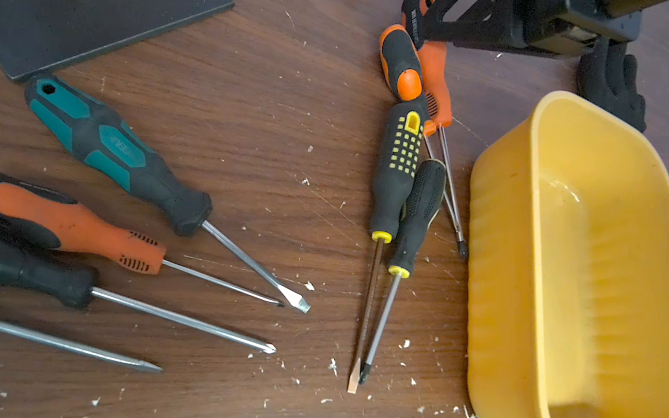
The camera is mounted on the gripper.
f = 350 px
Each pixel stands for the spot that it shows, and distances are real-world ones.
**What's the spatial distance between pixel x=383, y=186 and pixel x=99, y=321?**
The distance of pixel x=383, y=186 from pixel x=99, y=321 is about 18.9cm.

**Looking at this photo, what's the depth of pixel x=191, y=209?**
Pixel x=191, y=209 lies at roughly 17.9cm from the camera.

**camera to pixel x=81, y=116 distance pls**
The depth of pixel x=81, y=116 is 16.2cm.

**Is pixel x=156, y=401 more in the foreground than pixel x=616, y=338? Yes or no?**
yes

